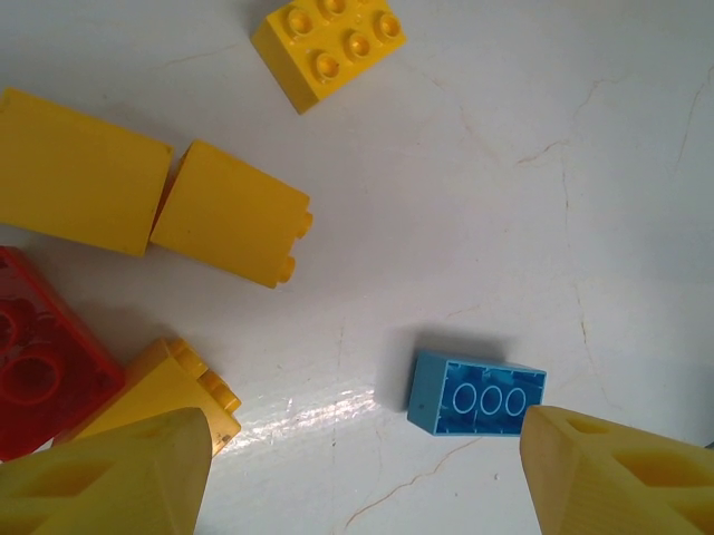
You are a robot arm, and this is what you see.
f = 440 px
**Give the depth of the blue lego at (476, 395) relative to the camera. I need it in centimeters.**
Roughly 19.2 centimeters from the viewpoint.

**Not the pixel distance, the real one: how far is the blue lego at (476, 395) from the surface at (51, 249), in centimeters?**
approx 16.9 centimeters

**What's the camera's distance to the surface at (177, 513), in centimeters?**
The depth is 8.1 centimeters.

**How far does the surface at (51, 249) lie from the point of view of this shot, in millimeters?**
Around 133 millimeters.

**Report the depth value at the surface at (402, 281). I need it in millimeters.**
195 millimeters.

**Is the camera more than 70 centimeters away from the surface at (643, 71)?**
No

